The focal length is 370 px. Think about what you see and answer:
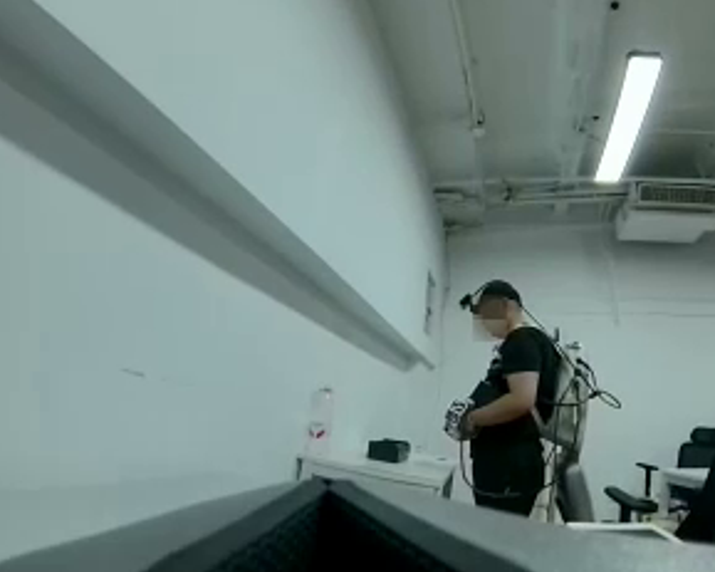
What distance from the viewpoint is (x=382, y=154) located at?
200.3 centimetres

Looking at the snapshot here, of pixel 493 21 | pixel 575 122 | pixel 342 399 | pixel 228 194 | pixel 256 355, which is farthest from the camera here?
pixel 575 122

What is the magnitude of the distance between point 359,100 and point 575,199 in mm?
2658

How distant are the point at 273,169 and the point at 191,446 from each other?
2.597 ft

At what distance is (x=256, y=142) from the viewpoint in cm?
92.1

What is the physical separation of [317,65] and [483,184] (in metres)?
2.418

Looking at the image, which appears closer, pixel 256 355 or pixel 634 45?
pixel 256 355

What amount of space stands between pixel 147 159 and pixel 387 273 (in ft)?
4.787

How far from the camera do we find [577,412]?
133.7 centimetres

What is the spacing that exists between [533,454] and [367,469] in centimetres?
66.1

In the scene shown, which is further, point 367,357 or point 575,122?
point 575,122

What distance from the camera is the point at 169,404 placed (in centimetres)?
82.5

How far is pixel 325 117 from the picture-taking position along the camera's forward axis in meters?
1.330

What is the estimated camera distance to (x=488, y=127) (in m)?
2.965

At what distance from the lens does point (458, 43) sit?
6.370ft

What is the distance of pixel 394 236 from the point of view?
2.201 metres

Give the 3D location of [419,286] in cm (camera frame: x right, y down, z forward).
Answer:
(47.5, 0.0, 285.8)

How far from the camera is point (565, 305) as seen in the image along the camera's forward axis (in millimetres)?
3517

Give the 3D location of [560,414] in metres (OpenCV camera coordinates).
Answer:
(0.805, 0.501, 1.353)

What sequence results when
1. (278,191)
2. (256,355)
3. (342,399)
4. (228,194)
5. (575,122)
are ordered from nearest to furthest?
(228,194) < (278,191) < (256,355) < (342,399) < (575,122)

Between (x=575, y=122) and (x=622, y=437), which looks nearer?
(x=575, y=122)

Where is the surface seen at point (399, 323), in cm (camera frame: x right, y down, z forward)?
(26.2, 22.9, 230.3)

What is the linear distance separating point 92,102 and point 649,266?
4.466 meters
